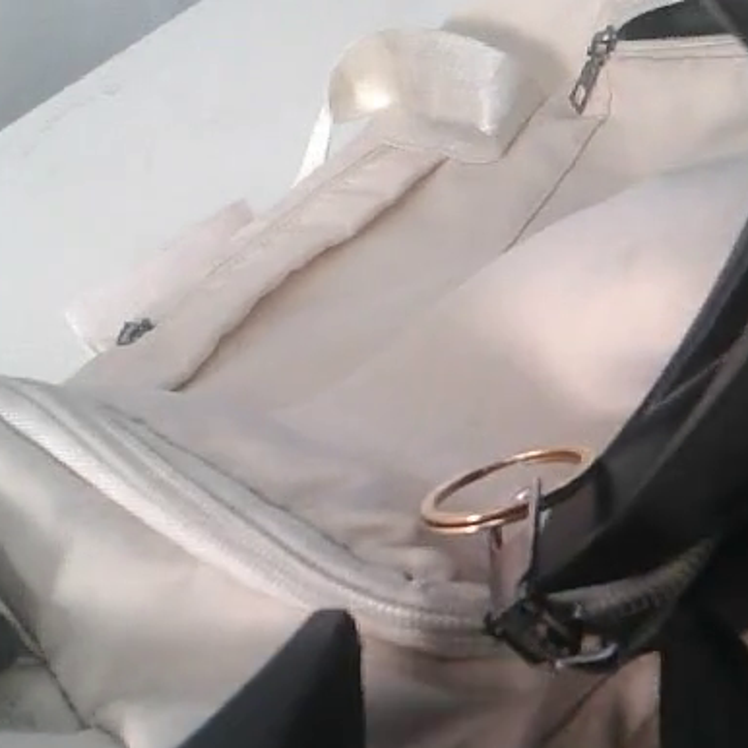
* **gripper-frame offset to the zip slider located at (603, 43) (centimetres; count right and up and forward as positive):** 4.5, 8.0, 33.9
